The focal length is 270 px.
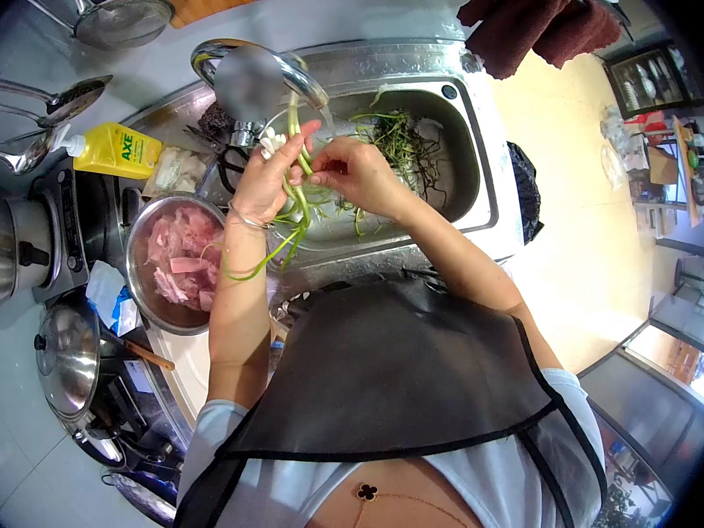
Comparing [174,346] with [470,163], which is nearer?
[470,163]

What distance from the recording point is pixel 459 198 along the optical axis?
606mm

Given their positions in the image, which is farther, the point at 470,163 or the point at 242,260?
the point at 470,163

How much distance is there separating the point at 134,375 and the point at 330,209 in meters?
0.691

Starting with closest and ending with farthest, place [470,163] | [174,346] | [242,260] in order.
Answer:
[242,260] → [470,163] → [174,346]

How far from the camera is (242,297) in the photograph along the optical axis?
296 millimetres

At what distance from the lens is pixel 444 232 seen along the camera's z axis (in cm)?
28.2

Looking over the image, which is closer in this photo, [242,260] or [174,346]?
[242,260]

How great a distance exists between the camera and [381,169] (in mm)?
261

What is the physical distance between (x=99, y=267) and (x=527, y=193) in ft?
4.536

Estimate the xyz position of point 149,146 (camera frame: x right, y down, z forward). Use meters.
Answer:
(-0.399, -0.242, 0.390)

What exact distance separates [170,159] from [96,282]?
0.330m

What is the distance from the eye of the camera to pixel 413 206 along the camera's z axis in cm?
27.2

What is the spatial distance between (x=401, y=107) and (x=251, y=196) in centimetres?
51.0

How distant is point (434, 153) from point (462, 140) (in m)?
0.119

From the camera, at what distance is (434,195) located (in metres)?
0.659

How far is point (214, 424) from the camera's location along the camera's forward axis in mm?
201

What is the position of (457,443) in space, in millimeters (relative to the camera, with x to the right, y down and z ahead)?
(76, 122, 147)

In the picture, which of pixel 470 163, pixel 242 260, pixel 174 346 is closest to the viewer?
pixel 242 260

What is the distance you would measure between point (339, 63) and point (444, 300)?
1.612 feet

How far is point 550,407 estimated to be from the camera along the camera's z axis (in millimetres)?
138

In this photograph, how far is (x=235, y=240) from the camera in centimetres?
28.5

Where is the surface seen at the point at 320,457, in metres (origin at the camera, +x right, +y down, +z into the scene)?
(-0.019, 0.137, 0.155)
